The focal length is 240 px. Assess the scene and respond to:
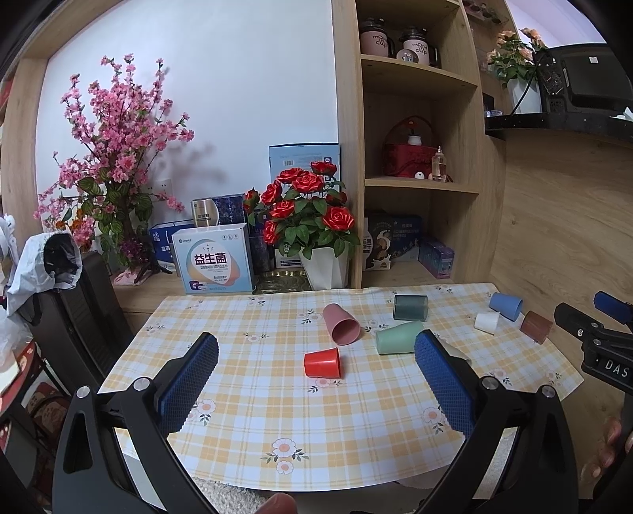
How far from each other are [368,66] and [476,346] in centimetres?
83.5

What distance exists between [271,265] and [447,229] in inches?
29.29

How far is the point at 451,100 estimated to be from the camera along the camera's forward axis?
2.187ft

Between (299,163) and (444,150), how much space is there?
59.3cm

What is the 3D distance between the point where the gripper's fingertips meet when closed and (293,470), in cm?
32.0

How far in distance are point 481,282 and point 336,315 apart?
2.094 feet

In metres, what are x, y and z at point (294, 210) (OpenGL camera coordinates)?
(-0.050, 0.129, -0.597)

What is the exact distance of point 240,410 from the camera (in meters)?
0.38

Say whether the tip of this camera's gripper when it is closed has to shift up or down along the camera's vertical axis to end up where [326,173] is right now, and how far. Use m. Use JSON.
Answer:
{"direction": "up", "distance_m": 0.288}

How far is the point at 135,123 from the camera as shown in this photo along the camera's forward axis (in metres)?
0.64

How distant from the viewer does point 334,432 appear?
33.9 cm

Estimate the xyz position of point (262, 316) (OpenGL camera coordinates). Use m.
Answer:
(-0.149, -0.152, -0.669)

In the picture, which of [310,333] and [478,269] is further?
[478,269]

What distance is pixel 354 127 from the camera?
0.60 metres

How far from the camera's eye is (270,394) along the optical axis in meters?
0.42

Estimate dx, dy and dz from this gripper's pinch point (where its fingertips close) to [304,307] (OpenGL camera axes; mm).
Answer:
(-30, -98, -578)

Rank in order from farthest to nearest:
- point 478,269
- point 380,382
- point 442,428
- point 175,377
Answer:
point 478,269
point 380,382
point 442,428
point 175,377

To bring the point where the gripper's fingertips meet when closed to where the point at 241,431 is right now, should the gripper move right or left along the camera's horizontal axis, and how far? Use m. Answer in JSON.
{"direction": "left", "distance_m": 0.126}

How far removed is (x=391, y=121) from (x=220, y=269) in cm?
90.1

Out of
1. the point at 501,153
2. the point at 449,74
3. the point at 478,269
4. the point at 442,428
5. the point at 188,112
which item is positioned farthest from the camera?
the point at 188,112

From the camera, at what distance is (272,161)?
0.87 metres

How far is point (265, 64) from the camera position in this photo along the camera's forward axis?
76.7 cm

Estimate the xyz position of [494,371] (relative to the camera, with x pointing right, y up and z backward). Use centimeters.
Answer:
(41.3, -25.0, -40.3)

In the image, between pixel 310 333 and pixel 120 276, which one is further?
pixel 120 276

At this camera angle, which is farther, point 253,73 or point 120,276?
point 120,276

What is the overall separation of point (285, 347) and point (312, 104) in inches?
35.71

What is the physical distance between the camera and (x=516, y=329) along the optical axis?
0.51m
